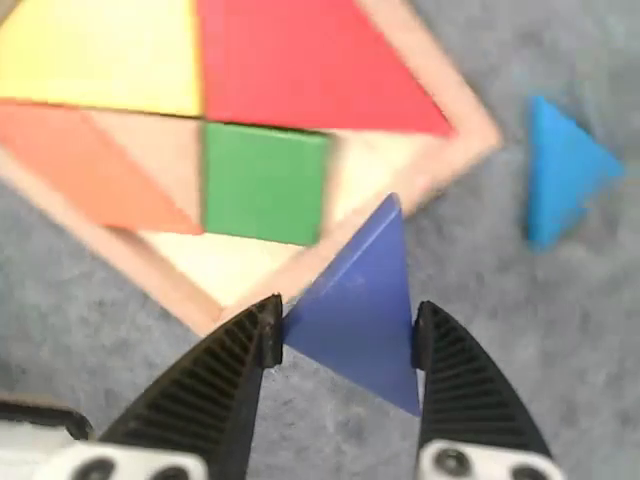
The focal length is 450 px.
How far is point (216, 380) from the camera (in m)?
0.094
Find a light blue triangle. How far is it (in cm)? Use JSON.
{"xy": [561, 170], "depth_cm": 13.9}
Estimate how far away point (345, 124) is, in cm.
13.1
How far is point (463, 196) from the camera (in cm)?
15.3
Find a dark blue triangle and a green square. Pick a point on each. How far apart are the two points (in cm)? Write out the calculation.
Dark blue triangle: at (360, 310), depth ≈ 11.8 cm
Green square: at (266, 179), depth ≈ 14.0 cm
Offset across the image ≈ 4.6 cm
Depth offset = 14.0 - 11.8 = 2.2 cm
Total distance = √(offset across the image² + depth offset²) = √(4.6² + 2.2²) = 5.1 cm
